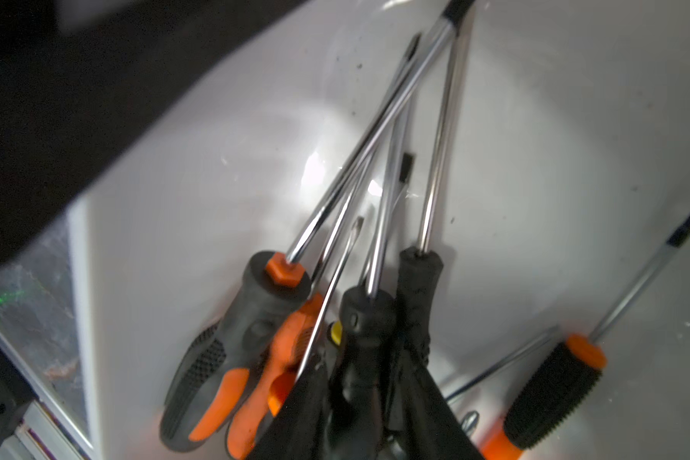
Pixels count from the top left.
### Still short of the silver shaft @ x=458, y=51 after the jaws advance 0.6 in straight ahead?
yep

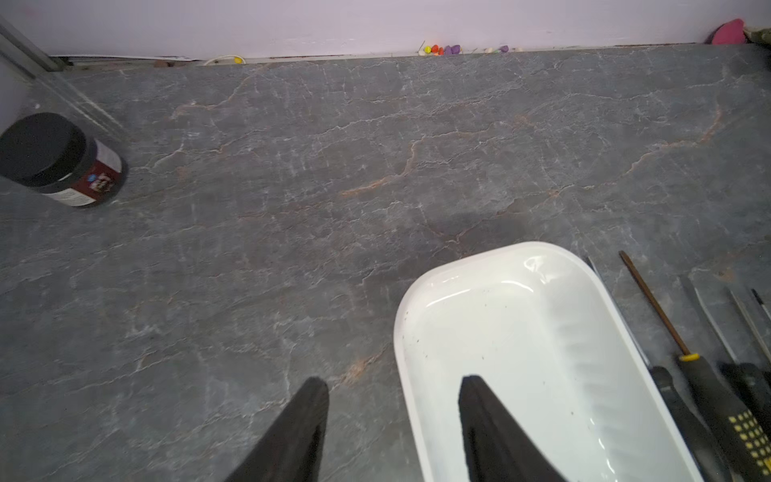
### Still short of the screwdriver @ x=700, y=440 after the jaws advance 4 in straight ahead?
nope

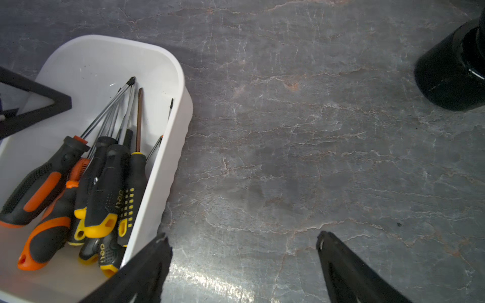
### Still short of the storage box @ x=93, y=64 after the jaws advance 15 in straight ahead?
nope

